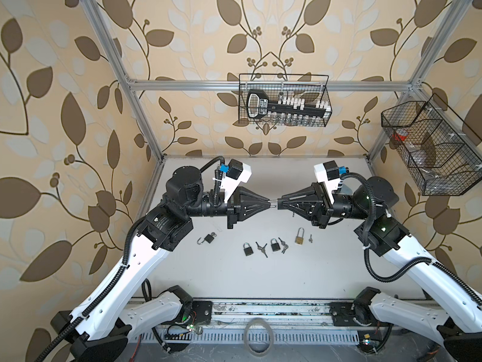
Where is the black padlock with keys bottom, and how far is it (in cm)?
(248, 251), 89.3 cm
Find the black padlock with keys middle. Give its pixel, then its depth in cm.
(274, 246), 90.7 cm
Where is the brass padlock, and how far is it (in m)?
(298, 240), 0.919 m
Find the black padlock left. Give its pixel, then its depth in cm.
(208, 238), 93.4 cm
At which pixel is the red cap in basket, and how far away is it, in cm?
(400, 134), 89.2 cm
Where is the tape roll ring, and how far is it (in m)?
(264, 322), 0.745 m
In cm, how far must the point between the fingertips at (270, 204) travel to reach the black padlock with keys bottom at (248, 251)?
43.6
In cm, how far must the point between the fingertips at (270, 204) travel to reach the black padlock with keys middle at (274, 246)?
44.0
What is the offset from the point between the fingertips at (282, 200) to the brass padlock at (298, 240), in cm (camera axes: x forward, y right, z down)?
39.6, 12.3, 20.3
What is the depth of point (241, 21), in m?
0.777
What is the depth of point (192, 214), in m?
0.490
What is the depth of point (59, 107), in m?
0.641
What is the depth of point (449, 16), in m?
0.745
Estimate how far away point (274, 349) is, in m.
0.689
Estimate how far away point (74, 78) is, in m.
0.682
